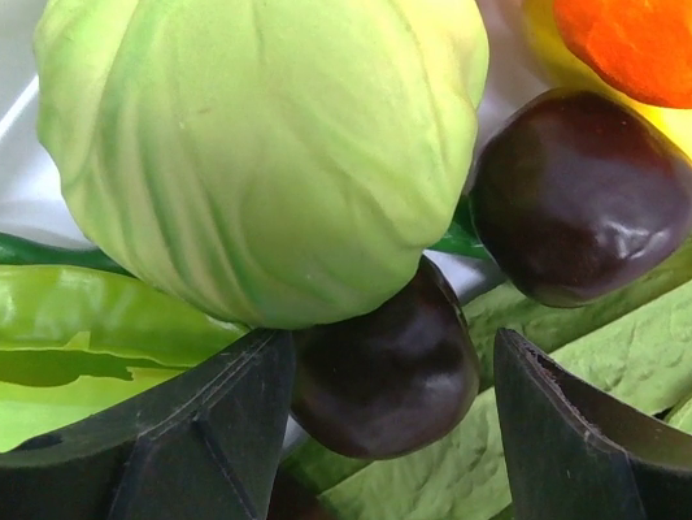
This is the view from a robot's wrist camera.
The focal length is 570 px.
Question: What is the distance between the camera and point (622, 9) in inches?
Answer: 4.3 inches

Question: Guess how far point (643, 146) is from the lens. Use inches.
Answer: 5.3 inches

Question: Are the camera and point (349, 108) separated by more than 2 inches? Reply YES or NO.
Answer: YES

Question: What distance is point (188, 64) from the camera at in inches?
Answer: 4.0 inches

Question: Say whether point (33, 450) is located less than 2 inches from the camera that shot this. Reply YES or NO.
Answer: NO

Question: If I'm looking through this camera, how far away is point (159, 8) in inches?
Answer: 4.1 inches

Question: please estimate depth for point (552, 443)
Use inches.
Answer: 3.2 inches

